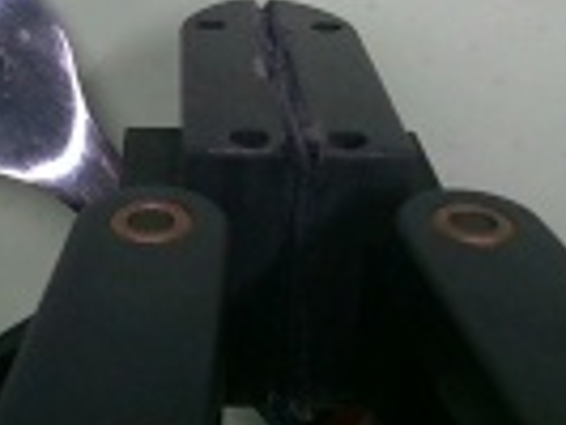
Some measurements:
How far away does point (453, 261) sit from the point where this was shot (millimeters)? Tell me briefly. -> Roughly 73 mm.
For the log: distance between point (295, 235) and point (197, 142) (millimeters)? Tell me briefly. -> It comes to 12 mm.
What depth would a depth sensor at the camera report for point (142, 312) (millimeters)? Tell me briefly. -> The camera is 64 mm from point (142, 312).
Could you work out the distance between point (397, 176) and point (474, 320) (millimeters)? Tell me briefly. -> That's roughly 19 mm.
Depth of point (295, 235) from the viewer (millimeters)? Tell me briefly. -> Around 82 mm.
